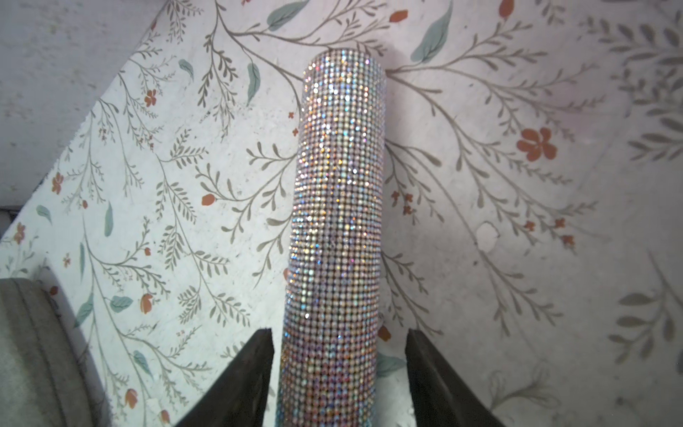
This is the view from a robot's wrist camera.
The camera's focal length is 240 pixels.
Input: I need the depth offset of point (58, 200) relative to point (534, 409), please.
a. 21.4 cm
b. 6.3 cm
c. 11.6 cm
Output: c
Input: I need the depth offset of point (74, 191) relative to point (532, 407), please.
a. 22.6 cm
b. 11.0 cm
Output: b
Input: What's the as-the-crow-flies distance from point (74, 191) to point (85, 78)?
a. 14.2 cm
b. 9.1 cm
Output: b
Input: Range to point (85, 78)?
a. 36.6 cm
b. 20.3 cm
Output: b
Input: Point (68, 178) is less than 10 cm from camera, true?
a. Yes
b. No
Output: b
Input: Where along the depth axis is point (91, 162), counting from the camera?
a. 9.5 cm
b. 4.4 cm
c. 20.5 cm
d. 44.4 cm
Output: c
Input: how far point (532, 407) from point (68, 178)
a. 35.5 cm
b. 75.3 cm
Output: a
